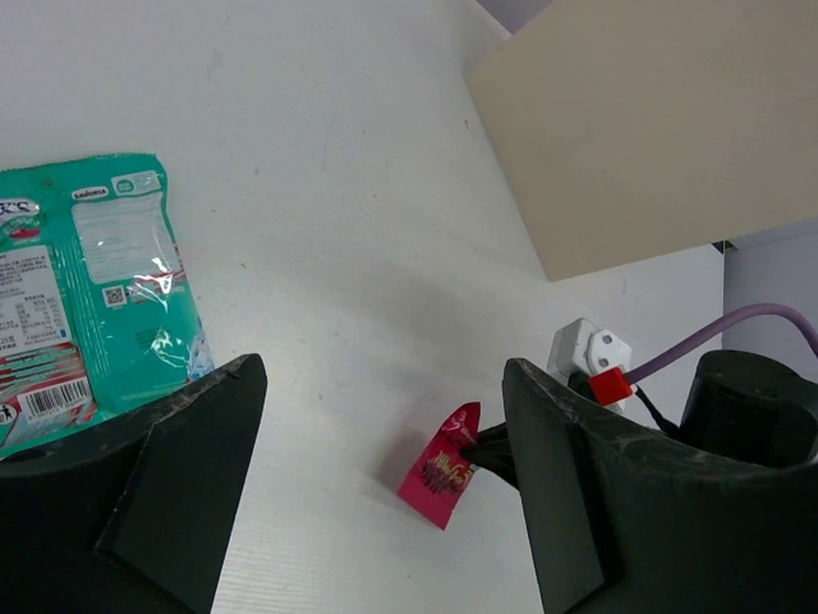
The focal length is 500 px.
Checking alignment with the teal-and-white pack: does the arm go left or right? Answer: left
Still short of the teal-and-white pack after the jaws advance 6 in straight ahead? (yes/no) Answer: no
